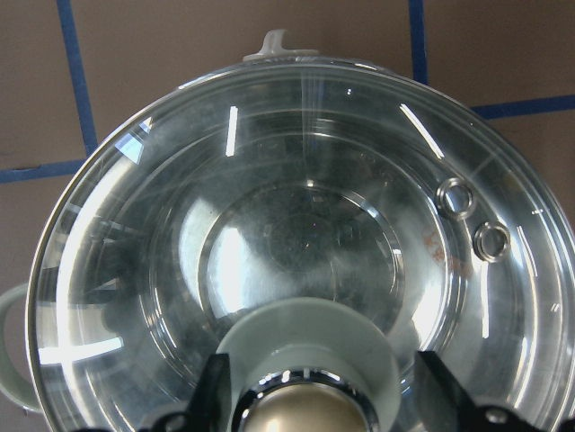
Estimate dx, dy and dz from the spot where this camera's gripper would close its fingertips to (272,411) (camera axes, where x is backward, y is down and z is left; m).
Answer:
(0.030, 0.002, 0.017)

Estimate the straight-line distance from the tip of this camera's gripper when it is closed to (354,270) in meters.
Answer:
0.114

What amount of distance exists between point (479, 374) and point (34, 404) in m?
0.216

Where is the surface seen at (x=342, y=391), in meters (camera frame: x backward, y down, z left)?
(-0.132, 0.057, -0.016)

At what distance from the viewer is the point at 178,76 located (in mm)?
294

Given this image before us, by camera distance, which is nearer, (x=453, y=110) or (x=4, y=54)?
(x=453, y=110)

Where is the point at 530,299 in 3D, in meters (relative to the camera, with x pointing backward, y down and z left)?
(-0.182, 0.038, -0.104)

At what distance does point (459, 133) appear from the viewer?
0.562ft

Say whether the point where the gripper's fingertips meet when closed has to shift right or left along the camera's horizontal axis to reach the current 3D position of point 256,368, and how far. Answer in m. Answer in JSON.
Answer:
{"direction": "left", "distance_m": 0.024}

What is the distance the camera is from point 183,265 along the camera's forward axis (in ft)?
0.855

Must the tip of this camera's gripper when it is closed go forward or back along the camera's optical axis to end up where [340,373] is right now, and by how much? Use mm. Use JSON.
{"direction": "back", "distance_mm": 21}

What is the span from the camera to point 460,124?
0.549 feet

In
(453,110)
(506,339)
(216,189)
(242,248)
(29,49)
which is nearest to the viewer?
(453,110)

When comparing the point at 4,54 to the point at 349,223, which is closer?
the point at 349,223

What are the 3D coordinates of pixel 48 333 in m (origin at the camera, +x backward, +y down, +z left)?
(-0.181, 0.053, 0.108)

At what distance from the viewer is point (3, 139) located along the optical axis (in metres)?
0.305

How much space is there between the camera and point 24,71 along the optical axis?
0.296 meters

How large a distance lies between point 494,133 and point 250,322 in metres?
0.122

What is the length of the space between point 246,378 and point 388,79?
12.6 centimetres

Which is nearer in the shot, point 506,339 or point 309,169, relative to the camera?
point 506,339

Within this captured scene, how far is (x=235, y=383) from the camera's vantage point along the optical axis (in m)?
0.151

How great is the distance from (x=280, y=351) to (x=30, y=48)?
285mm

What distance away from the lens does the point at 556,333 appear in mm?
177

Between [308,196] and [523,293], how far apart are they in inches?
5.07

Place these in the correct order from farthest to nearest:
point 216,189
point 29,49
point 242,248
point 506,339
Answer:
1. point 29,49
2. point 242,248
3. point 216,189
4. point 506,339

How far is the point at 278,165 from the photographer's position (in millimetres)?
244

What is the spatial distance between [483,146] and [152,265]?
186 mm
